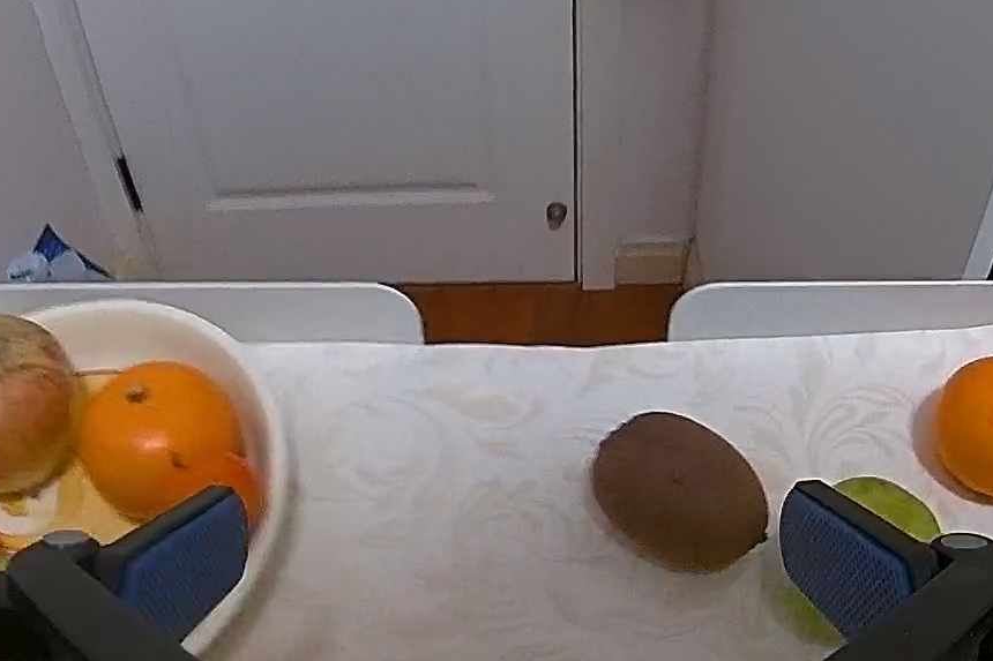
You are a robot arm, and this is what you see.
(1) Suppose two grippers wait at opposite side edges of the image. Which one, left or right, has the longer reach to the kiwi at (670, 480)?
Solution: left
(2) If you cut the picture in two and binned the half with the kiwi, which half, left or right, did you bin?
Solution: right
